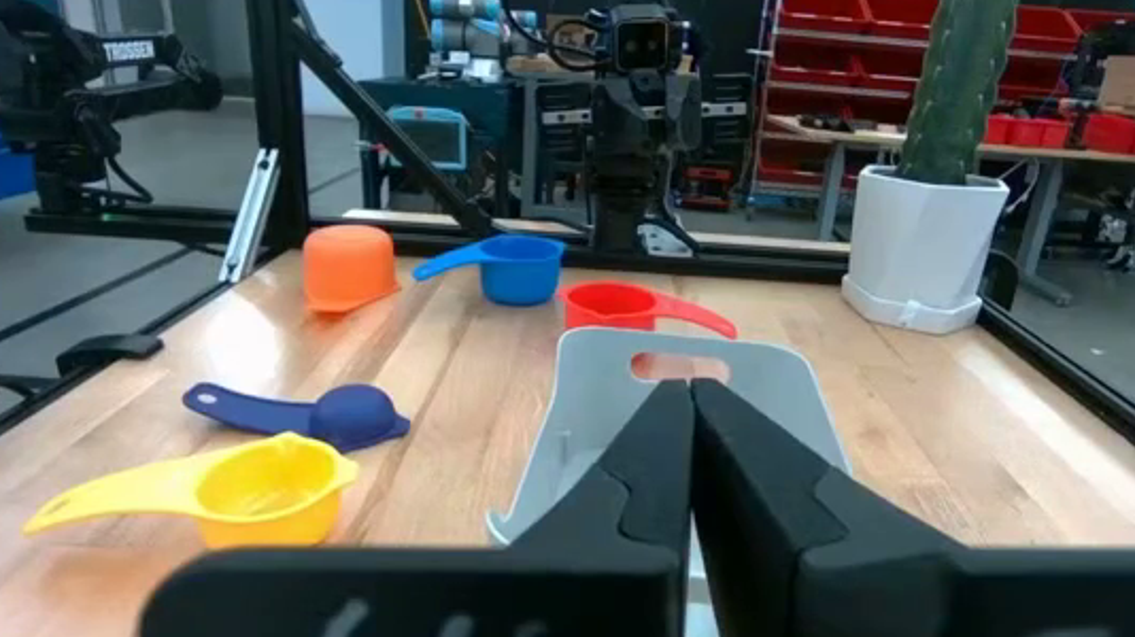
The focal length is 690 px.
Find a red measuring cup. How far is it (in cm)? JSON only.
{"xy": [606, 304], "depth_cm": 55.4}
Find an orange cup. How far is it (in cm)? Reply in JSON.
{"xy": [347, 251], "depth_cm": 59.8}
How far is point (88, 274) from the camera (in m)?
2.726
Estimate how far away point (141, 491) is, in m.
0.307
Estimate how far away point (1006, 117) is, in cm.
304.6
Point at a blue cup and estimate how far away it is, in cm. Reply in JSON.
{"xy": [517, 260], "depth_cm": 60.6}
